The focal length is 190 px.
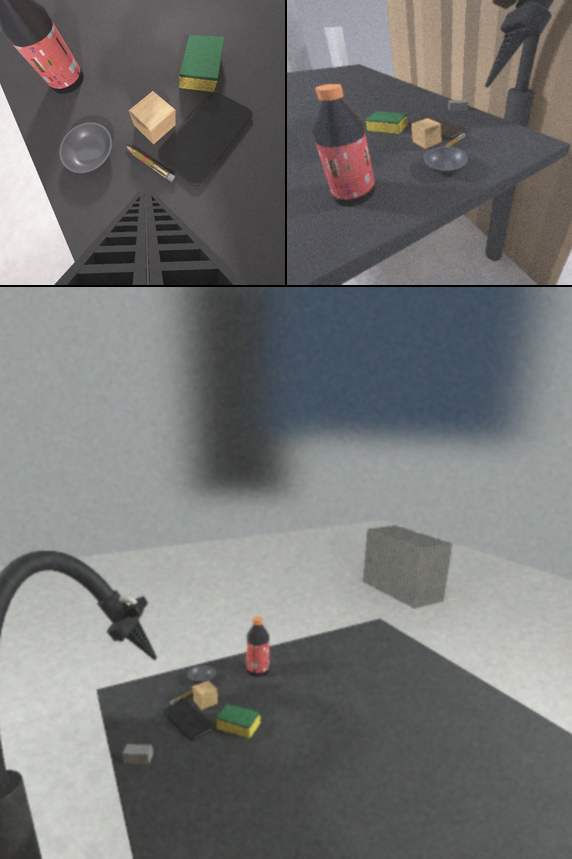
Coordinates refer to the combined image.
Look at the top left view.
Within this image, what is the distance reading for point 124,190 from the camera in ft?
0.872

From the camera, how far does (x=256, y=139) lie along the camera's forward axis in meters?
0.266

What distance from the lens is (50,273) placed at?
3.423ft

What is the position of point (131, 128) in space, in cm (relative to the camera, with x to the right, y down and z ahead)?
(-1.8, -2.2, 30.4)

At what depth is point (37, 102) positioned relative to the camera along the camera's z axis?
13.99 inches

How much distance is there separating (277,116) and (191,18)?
0.264 metres

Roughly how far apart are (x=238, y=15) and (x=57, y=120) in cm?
40.4

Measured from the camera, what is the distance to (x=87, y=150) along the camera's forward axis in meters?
0.295

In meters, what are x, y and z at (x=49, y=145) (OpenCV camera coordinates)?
(-0.153, 0.006, 0.314)

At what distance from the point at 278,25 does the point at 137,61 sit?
270 mm

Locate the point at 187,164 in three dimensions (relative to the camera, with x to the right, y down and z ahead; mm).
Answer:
(62, 30, 258)

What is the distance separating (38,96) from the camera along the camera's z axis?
36.2 cm

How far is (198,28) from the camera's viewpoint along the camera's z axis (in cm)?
37.2

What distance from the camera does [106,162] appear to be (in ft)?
0.940

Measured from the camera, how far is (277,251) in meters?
0.211
